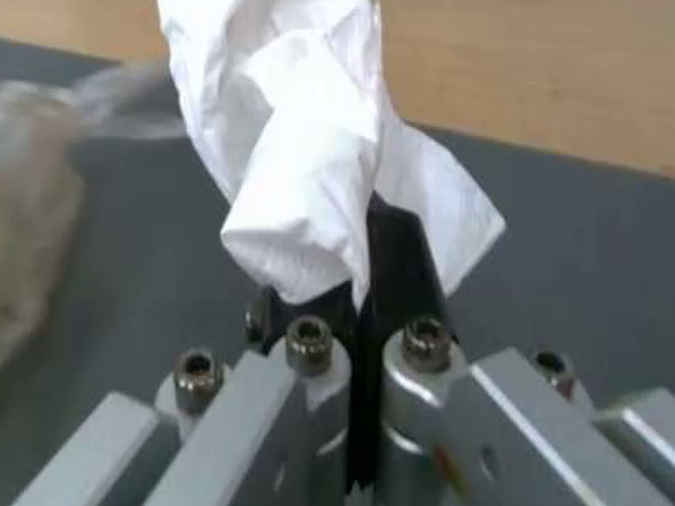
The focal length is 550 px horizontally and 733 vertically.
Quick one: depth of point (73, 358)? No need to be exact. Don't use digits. six inches
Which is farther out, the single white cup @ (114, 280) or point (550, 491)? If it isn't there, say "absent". absent
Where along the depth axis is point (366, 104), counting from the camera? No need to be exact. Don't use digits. five inches
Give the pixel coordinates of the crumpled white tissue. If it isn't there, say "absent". (282, 130)
